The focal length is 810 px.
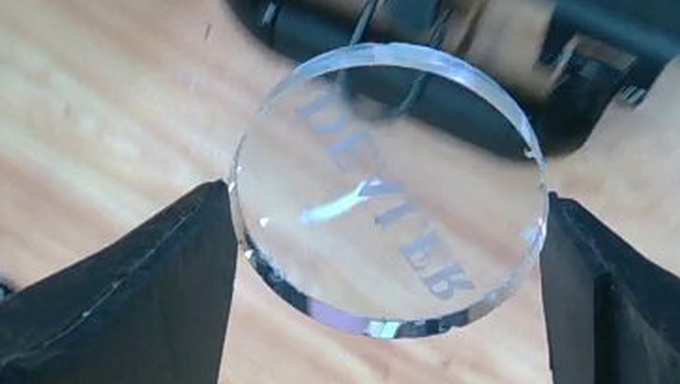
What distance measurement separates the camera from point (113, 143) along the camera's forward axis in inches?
13.00

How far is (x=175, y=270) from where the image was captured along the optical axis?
0.370 ft

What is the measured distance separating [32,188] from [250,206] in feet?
0.733

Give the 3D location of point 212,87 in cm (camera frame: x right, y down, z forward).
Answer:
(-4.8, -4.1, 31.3)

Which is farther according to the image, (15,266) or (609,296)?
(15,266)

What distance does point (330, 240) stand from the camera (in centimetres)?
14.9

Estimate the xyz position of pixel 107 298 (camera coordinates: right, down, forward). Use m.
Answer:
(-0.026, 0.012, 0.096)

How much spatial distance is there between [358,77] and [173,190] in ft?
0.661

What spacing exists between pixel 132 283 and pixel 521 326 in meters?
0.226

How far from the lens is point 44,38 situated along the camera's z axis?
0.328m

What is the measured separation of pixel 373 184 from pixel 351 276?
1.8 cm

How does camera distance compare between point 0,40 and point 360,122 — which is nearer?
point 360,122

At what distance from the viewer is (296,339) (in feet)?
1.078

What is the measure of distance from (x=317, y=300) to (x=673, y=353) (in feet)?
0.289

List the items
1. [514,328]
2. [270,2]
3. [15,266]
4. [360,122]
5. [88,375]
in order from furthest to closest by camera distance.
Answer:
1. [15,266]
2. [514,328]
3. [270,2]
4. [360,122]
5. [88,375]

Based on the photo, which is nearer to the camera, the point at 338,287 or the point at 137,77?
the point at 338,287

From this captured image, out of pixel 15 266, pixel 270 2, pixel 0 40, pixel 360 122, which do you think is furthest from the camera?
pixel 15 266

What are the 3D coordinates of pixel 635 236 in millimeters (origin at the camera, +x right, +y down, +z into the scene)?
(107, 16, 283)

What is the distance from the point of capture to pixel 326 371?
328mm

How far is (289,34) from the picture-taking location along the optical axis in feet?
0.907

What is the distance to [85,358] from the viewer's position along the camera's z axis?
8.5 cm

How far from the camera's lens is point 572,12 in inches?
8.68

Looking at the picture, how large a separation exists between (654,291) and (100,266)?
0.069 meters
